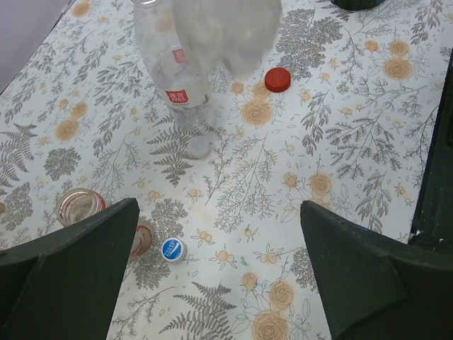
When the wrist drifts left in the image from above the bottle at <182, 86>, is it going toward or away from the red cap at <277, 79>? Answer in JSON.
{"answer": "away from"}

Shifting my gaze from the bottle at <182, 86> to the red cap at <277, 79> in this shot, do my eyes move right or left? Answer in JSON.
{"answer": "right"}

